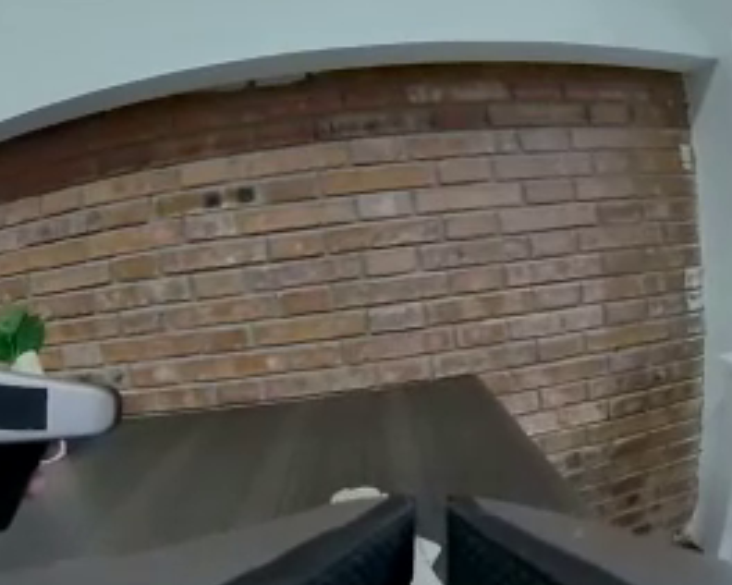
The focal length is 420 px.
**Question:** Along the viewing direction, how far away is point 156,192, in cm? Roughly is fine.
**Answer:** Point 156,192 sits about 89 cm away.

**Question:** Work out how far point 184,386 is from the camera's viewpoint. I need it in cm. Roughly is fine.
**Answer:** Point 184,386 sits about 93 cm away.

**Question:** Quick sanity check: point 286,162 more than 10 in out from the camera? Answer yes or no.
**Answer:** yes

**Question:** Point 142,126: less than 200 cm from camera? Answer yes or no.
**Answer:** yes

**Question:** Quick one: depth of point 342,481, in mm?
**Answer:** About 554 mm from the camera.

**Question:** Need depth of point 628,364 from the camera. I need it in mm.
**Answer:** About 902 mm from the camera.

